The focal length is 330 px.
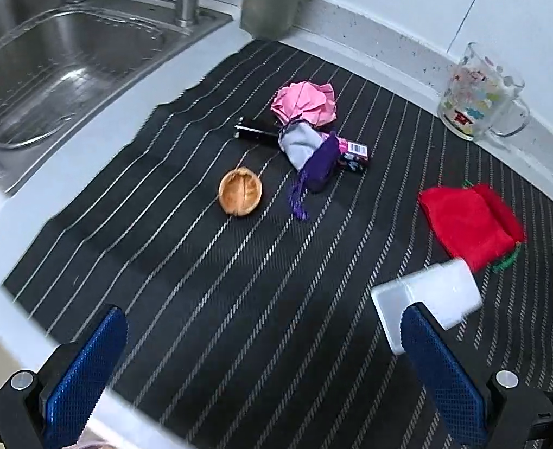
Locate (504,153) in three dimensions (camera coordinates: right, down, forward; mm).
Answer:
(329, -99, 392)

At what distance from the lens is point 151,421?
174mm

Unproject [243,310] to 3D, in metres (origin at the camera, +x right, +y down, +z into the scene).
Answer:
(-0.022, 0.059, 0.223)

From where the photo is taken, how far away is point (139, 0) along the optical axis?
445 mm

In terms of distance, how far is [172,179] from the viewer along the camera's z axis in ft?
0.875

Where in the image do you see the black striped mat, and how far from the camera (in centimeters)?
(239, 284), 23.3 centimeters

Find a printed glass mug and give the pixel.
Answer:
(478,94)

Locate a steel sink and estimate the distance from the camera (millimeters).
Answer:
(43, 66), 452 millimeters

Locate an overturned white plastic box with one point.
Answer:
[429, 299]

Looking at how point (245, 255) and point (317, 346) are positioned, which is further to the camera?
point (245, 255)

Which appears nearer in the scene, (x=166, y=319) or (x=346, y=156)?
(x=166, y=319)

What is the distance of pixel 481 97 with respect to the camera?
0.317m

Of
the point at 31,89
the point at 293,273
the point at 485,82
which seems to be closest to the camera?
the point at 293,273

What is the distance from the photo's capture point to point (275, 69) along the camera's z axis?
0.372 meters

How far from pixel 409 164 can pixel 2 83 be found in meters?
0.644

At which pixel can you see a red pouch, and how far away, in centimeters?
(468,224), 28.6 centimeters

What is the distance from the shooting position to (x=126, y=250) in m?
0.227

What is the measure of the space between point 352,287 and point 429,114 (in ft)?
0.925

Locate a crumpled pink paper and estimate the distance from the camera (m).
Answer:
[303,100], 0.295 m

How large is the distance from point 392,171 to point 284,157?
113 mm

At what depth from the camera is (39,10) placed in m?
0.510

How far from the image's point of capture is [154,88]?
12.71 inches

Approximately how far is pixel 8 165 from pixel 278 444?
335 millimetres
